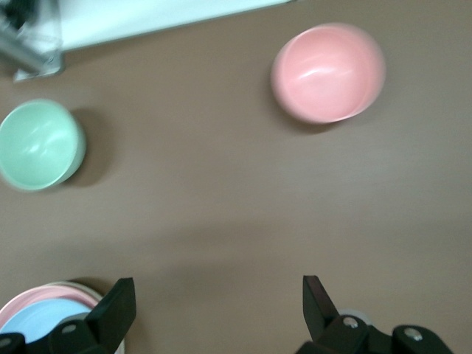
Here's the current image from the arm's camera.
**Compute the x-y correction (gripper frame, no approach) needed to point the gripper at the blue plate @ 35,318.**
Move 0.292 m left and 0.181 m down.

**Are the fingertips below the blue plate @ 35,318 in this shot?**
No.

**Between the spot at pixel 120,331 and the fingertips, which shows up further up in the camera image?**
In the camera image, the fingertips appear further up.

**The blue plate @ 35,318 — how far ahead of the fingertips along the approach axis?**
Estimated 0.245 m.

